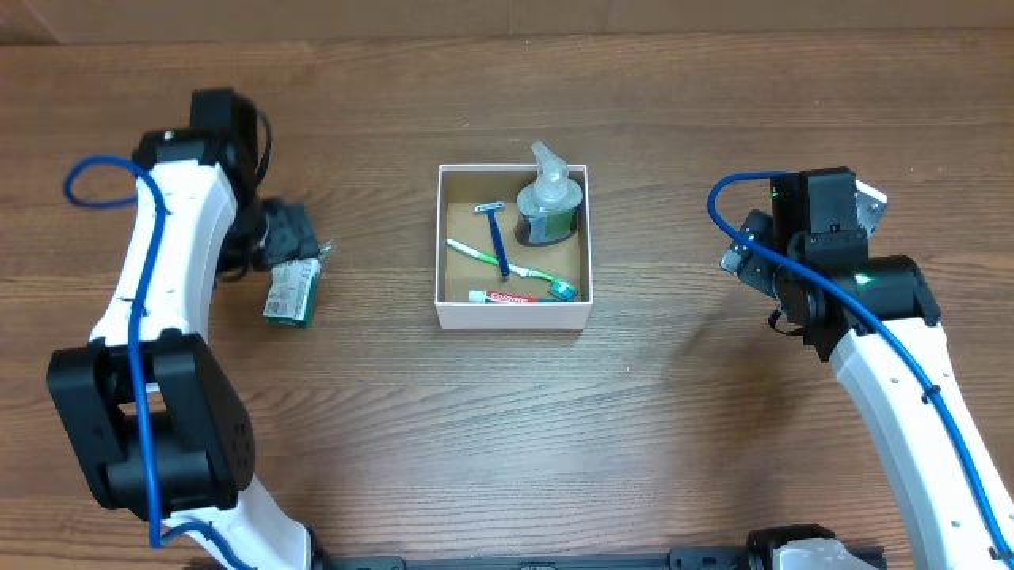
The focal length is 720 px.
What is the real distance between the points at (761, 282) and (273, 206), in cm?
50.8
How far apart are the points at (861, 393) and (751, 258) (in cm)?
22.3
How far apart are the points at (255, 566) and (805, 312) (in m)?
0.482
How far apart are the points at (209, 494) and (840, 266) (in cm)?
46.3
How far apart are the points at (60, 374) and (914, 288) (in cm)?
55.8
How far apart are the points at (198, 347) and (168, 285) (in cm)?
6.6
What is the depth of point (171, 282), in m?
0.488
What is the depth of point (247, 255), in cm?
74.1
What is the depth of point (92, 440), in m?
0.452
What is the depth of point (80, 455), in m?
0.454
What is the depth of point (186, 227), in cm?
52.5
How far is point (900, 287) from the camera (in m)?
0.502
